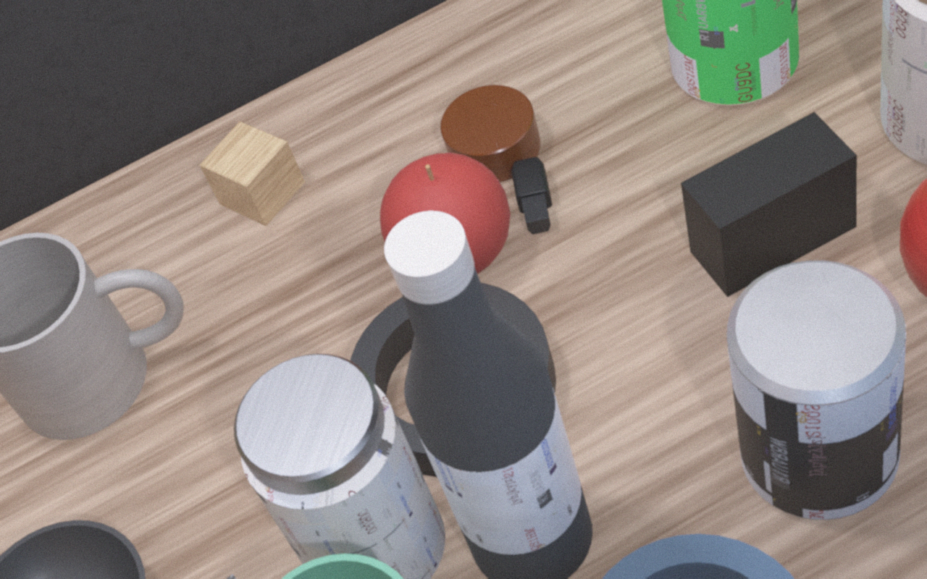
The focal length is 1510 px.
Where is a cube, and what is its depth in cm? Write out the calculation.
Pixel: (253, 173)
Opposite edges: (219, 143), (287, 202)
Size in pixels = √((287 - 219)² + (202 - 143)²) = 90 px
True size ≈ 5.2 cm
Depth = focal length × true size / size in pixels = 1510 × 5.2 / 90 = 87.2 cm
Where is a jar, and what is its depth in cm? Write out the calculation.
Pixel: (337, 466)
Opposite edges: (268, 510), (408, 446)
Size in pixels = √((408 - 268)² + (510 - 446)²) = 154 px
True size ≈ 6.7 cm
Depth = focal length × true size / size in pixels = 1510 × 6.7 / 154 = 65.7 cm
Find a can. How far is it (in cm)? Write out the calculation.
Pixel: (818, 387)
Opposite edges: (733, 390), (902, 390)
Size in pixels = 902 - 733 = 169 px
True size ≈ 7.1 cm
Depth = focal length × true size / size in pixels = 1510 × 7.1 / 169 = 63.4 cm
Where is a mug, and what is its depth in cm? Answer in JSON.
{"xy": [81, 347], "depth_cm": 77.5}
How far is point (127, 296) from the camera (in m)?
0.874
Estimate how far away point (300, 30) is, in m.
1.228
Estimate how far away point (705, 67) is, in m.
0.842
